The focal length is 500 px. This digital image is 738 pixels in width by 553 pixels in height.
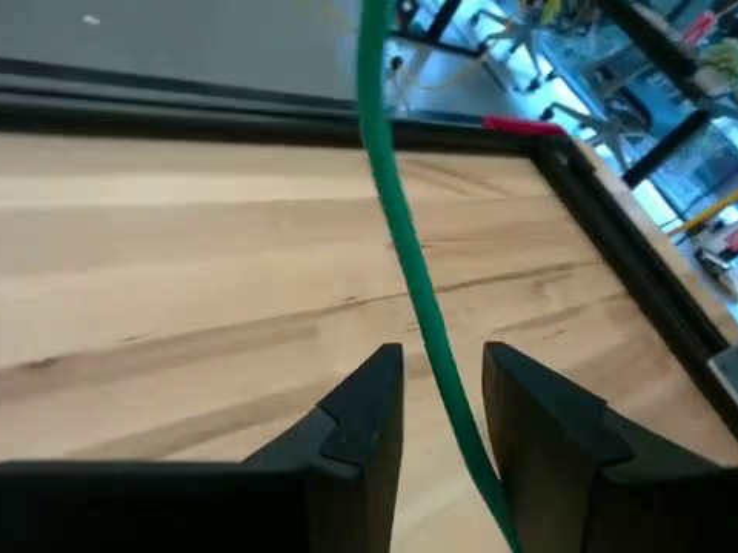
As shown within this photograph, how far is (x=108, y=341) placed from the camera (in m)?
0.239

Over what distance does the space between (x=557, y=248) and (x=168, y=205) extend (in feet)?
1.157

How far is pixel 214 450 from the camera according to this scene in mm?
231

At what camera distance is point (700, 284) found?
0.568 m

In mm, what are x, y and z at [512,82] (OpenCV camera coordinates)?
(915, -1237, 3130)

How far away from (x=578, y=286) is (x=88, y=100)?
1.350 feet

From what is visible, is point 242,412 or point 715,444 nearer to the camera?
point 242,412

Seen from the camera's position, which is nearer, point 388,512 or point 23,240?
point 388,512

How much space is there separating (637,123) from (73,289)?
3.056 metres

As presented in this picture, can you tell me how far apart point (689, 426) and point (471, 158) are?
1.028 ft

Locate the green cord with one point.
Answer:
[406,254]

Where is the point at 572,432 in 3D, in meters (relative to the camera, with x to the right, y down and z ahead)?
(0.027, 0.020, 0.063)

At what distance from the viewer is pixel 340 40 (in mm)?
2368

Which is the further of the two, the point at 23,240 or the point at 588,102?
the point at 588,102

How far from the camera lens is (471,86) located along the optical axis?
109.89 inches

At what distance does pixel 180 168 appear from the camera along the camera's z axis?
12.66 inches

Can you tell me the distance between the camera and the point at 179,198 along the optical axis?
12.09 inches

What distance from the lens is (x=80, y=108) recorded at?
0.294 meters
